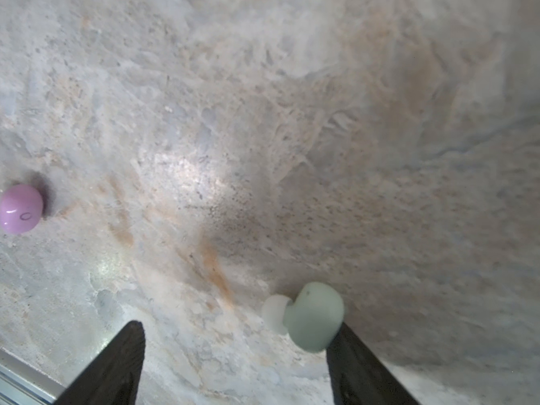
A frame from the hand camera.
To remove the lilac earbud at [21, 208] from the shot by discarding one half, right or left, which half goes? Left.
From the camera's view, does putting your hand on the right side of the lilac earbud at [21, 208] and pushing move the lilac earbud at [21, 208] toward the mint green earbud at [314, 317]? No.
